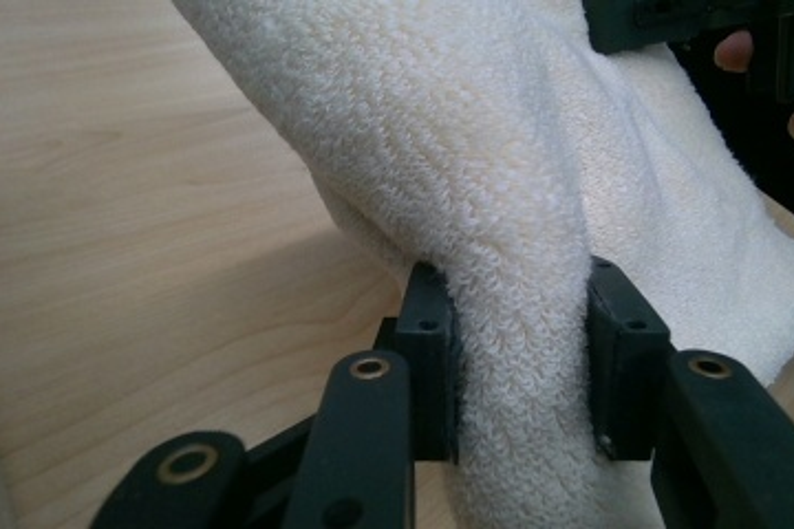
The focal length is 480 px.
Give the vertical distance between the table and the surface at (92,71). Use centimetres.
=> 0.0
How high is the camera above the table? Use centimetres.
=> 18.6
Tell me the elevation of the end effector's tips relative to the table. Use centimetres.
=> 10.1
